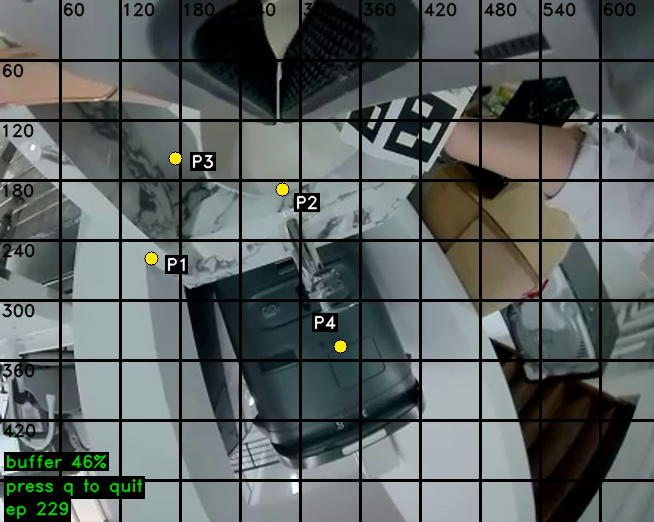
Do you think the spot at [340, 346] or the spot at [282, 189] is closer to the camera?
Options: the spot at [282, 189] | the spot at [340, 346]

the spot at [282, 189]

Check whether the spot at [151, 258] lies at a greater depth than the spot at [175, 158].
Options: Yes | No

No

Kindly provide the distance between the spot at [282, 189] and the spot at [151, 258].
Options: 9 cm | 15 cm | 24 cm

24 cm

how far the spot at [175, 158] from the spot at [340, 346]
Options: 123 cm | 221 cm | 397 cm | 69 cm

69 cm

